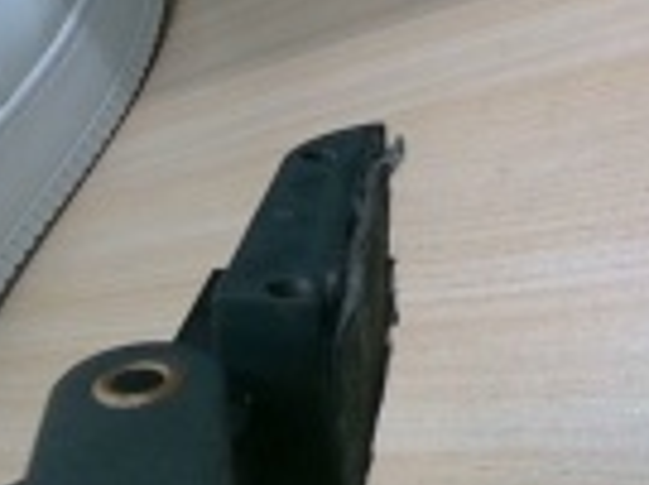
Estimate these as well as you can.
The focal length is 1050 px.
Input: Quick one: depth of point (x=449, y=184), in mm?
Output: roughly 200 millimeters
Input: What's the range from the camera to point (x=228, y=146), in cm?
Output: roughly 27.3 centimeters
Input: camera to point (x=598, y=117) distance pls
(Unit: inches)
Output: roughly 7.2 inches
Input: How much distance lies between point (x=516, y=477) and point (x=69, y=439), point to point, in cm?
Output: roughly 9.2 centimeters
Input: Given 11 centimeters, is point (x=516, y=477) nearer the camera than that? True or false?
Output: false
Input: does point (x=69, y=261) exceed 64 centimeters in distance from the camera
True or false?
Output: false
